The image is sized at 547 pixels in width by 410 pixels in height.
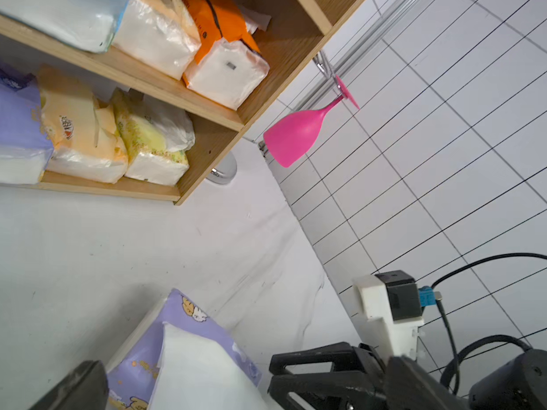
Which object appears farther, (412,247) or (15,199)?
(412,247)

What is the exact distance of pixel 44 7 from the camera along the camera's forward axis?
0.182 meters

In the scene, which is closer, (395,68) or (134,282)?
(134,282)

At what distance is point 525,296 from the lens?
65.3 centimetres

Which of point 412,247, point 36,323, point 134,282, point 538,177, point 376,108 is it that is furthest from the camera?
point 376,108

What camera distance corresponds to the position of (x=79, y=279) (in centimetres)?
28.4

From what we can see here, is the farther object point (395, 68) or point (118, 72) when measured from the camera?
point (395, 68)

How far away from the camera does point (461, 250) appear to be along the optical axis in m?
0.717

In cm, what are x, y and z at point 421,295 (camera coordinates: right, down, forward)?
(12.0, 7.0, 26.7)

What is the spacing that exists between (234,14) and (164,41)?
0.102 metres

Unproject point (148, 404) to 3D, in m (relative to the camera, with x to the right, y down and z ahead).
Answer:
(-0.098, 0.145, 0.220)

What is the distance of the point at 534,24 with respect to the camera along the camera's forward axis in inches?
26.99

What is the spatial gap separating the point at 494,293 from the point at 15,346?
0.803m

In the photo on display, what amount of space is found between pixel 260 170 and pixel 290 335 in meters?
0.440

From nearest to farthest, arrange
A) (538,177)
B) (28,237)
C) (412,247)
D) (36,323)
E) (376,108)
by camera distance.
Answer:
(36,323)
(28,237)
(538,177)
(412,247)
(376,108)

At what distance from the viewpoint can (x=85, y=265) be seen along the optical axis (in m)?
0.297

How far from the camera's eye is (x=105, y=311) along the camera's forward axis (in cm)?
28.9

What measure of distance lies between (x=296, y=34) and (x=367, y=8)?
1.777 feet

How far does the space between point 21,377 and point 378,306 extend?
28.3 centimetres

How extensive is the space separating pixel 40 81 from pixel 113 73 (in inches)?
5.13

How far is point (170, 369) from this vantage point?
230 mm

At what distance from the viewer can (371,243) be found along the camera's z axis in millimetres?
817

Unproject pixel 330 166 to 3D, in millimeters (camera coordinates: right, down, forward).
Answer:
(159, -105, 893)
